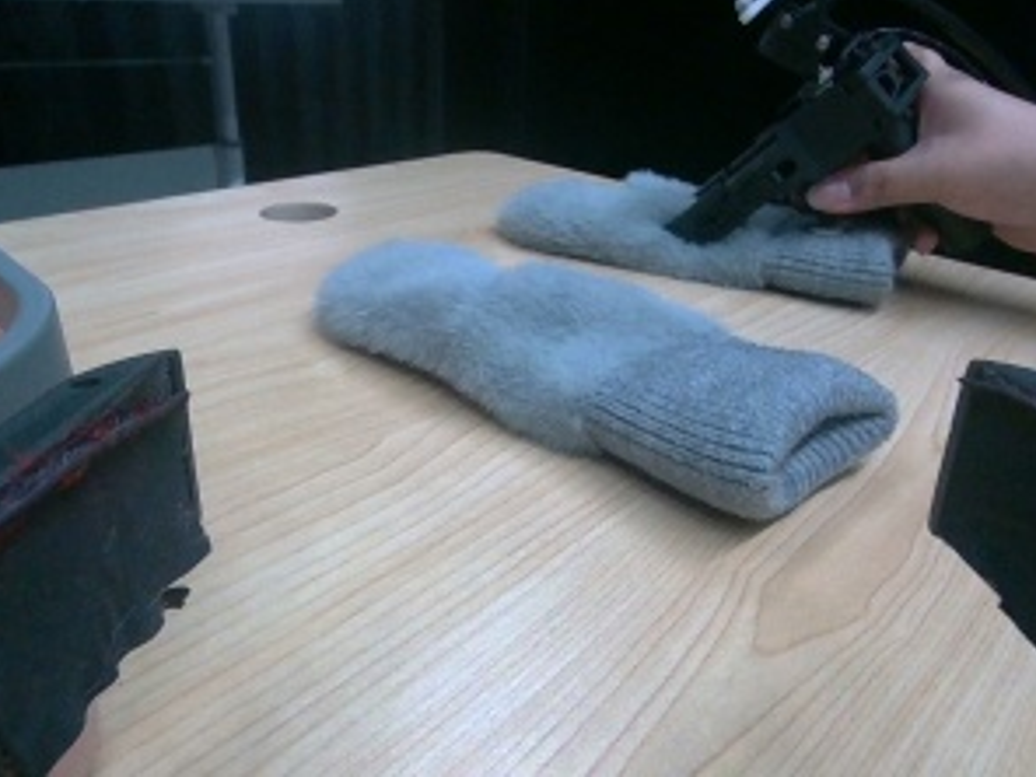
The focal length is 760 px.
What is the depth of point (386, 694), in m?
0.16
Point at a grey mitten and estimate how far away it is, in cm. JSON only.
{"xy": [593, 365], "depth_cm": 25.4}
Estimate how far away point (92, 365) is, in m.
0.29
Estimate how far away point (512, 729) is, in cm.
15.3
